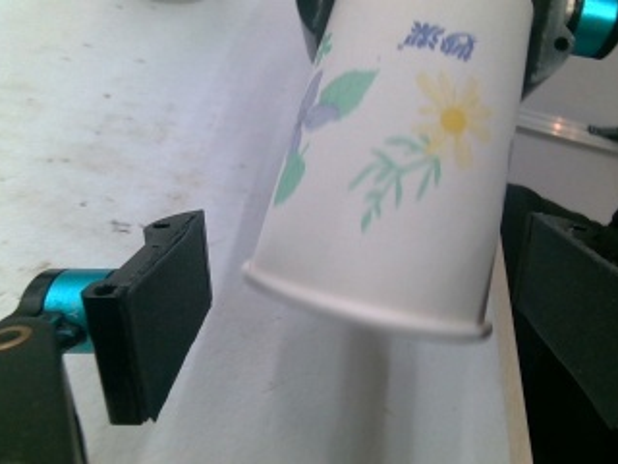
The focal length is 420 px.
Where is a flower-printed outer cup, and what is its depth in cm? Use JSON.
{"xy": [375, 248], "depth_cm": 8.8}
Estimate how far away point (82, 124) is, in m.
0.204
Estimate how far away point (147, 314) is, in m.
0.076
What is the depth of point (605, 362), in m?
0.075
